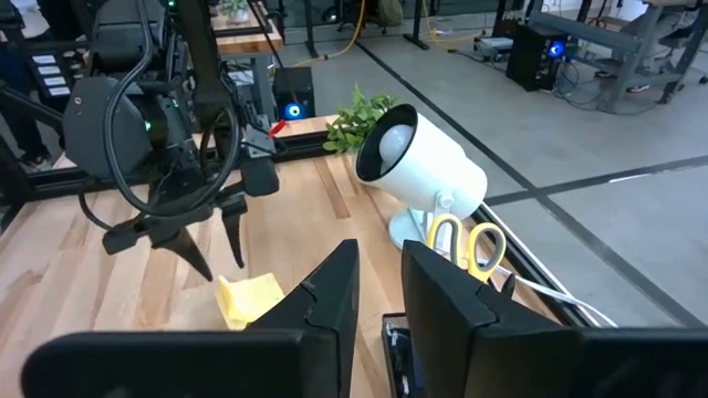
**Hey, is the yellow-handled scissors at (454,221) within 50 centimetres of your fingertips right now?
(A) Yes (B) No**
A

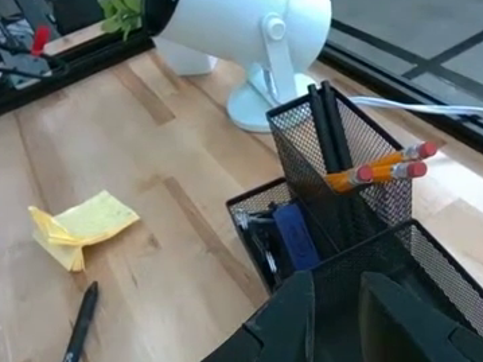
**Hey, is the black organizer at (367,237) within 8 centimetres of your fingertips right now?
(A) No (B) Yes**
A

